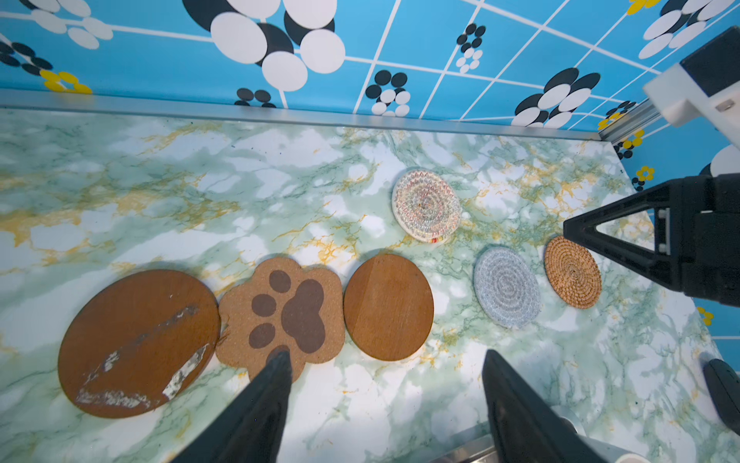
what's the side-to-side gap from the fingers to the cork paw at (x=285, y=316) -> 4.0 inches to the left
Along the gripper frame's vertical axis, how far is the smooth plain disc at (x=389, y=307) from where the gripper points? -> 5.3 inches down
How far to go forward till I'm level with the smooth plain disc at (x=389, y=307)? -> 6.4 inches
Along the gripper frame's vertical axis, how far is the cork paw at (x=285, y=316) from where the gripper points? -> 4.7 inches down
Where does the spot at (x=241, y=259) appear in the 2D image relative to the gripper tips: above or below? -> above
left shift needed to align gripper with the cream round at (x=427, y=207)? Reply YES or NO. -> NO
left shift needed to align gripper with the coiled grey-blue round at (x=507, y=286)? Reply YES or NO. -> NO
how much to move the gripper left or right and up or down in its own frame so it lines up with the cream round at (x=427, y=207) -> 2.5 inches to the right and 2.6 inches down
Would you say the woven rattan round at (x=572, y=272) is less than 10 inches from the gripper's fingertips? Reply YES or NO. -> NO
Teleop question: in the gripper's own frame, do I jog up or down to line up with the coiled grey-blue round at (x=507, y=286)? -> down
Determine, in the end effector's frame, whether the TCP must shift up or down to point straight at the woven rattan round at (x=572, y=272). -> down
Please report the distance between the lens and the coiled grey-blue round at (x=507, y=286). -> 14.3 inches
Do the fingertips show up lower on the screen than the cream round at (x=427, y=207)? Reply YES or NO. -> YES
